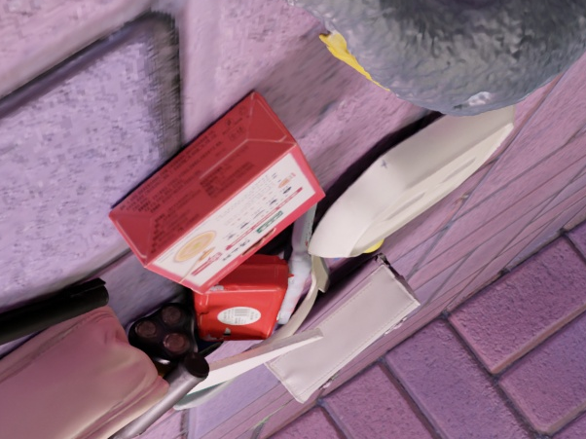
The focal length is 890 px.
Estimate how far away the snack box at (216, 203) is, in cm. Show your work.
Opposite edges: (140, 263), (294, 139)
Actual span parallel to the image plane ≈ 12.6 cm
Span in the image = √((294 − 140)² + (263 − 139)²) = 198 px
Depth = focal length × actual span ÷ span in the image = 890 × 12.6 ÷ 198 = 56.6 cm
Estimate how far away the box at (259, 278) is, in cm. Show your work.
Opposite edges: (314, 206), (201, 339)
Actual span parallel to the image plane ≈ 15.1 cm
Span in the image = √((314 − 201)² + (339 − 206)²) = 175 px
Depth = focal length × actual span ÷ span in the image = 890 × 15.1 ÷ 175 = 76.8 cm
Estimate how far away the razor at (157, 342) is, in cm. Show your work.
Opposite edges: (132, 346), (189, 310)
Actual span parallel to the image plane ≈ 6.2 cm
Span in the image = √((189 − 132)² + (346 − 310)²) = 67 px
Depth = focal length × actual span ÷ span in the image = 890 × 6.2 ÷ 67 = 82.4 cm
